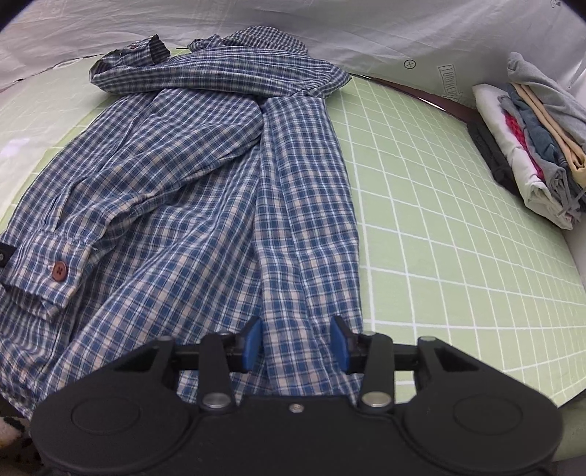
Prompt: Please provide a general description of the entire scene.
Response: A blue and white checked garment lies spread across a pale green surface with a white grid pattern, and a stack of folded fabric items rests at the right. A creased white covering hangs behind the surface. The black gripper is visible along the bottom edge of the photo.

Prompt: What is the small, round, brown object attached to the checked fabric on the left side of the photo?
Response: It is a button.

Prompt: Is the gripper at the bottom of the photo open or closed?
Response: The gripper is open.

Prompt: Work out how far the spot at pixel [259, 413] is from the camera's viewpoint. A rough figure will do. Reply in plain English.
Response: I'd say 5 cm.

